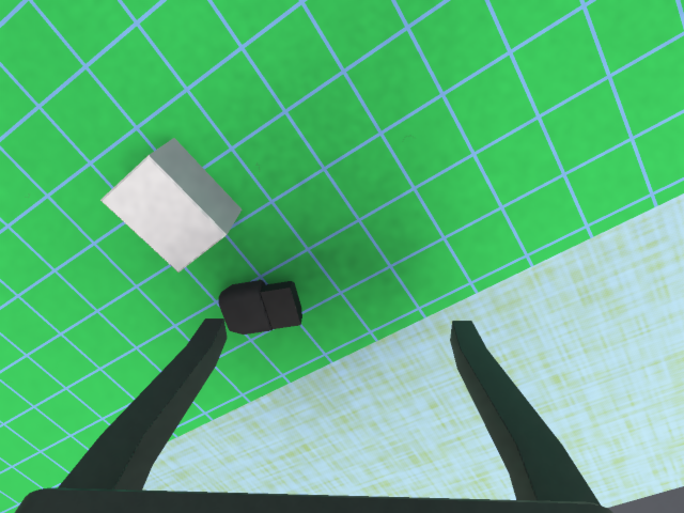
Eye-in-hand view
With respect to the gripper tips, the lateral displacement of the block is six centimetres to the left.
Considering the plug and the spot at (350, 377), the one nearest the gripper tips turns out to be the plug.
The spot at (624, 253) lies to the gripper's right.
